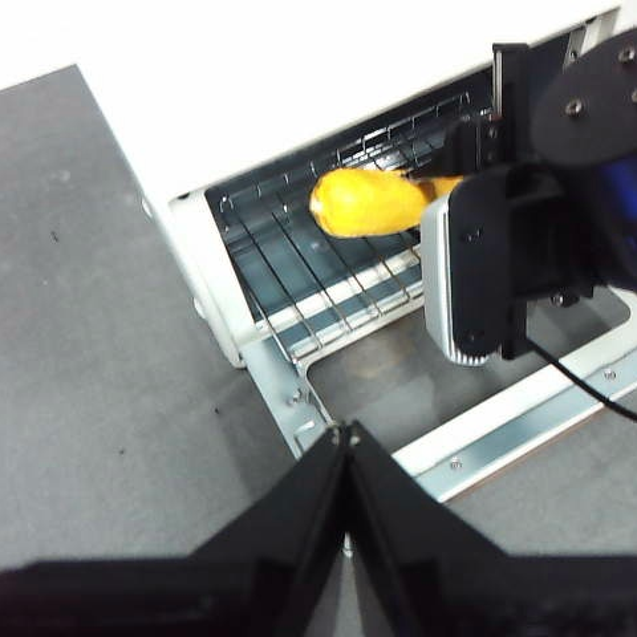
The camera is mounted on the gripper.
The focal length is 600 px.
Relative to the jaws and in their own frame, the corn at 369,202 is 11 millimeters right, 18 millimeters up and 210 millimeters forward.
